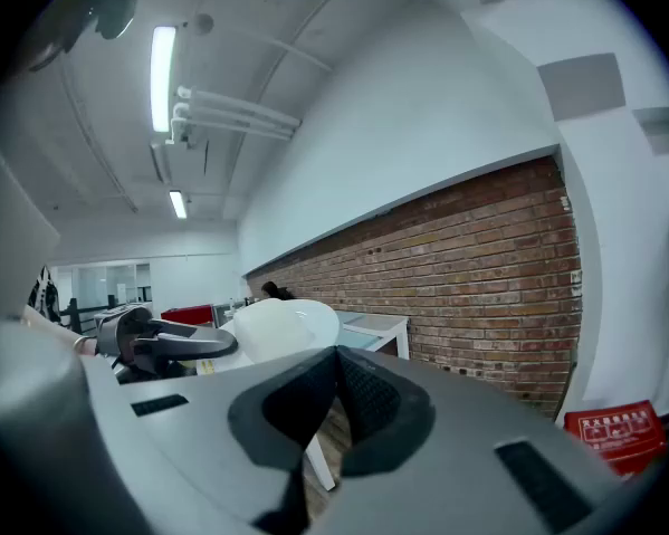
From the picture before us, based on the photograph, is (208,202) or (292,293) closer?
(292,293)

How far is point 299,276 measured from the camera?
6.679 ft

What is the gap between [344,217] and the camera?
1.17 m

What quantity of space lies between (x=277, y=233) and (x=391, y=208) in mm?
1571

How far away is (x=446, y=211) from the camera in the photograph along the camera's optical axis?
0.78 metres

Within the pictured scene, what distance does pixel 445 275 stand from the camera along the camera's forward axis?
811mm

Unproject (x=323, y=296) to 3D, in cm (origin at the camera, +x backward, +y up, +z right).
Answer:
(-168.8, -29.4, -11.3)

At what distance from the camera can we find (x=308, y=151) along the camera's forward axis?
4.813ft

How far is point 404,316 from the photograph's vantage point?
3.322 feet

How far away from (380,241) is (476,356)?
906mm

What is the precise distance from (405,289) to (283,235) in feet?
5.11

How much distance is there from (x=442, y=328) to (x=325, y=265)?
112.0 cm

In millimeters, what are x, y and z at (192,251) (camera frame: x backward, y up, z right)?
(-3453, 370, -3485)

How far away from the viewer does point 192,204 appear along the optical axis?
10.120ft

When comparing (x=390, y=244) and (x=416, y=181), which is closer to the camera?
(x=416, y=181)

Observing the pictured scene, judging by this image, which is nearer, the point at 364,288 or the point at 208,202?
the point at 364,288

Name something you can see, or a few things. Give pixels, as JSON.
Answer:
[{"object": "plate", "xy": [278, 326]}]

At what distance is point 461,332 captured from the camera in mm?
740
